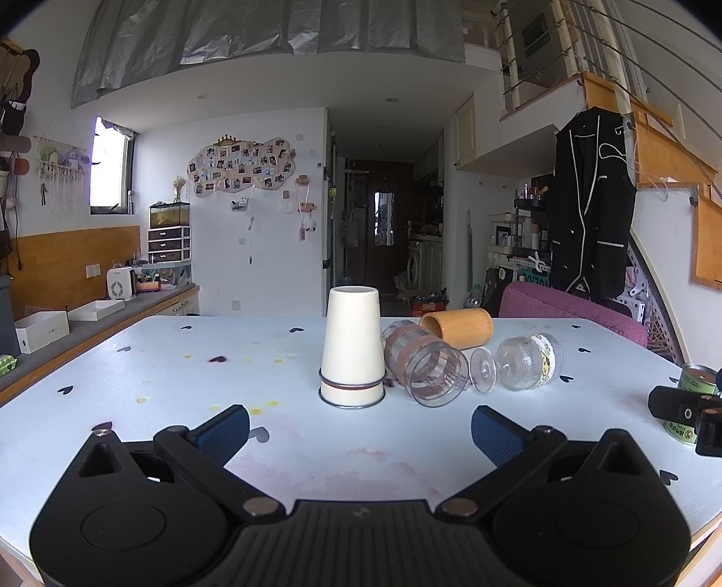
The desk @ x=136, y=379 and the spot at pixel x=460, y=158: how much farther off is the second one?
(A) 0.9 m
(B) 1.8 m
B
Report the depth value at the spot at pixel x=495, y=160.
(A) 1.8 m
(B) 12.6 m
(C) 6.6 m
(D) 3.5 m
A
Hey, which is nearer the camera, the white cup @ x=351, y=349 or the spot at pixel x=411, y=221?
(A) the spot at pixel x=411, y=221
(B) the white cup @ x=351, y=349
B
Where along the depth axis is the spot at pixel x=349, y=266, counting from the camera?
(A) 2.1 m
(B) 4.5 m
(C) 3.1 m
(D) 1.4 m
B
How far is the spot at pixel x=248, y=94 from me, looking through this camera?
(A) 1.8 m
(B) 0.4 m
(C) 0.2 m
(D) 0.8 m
A
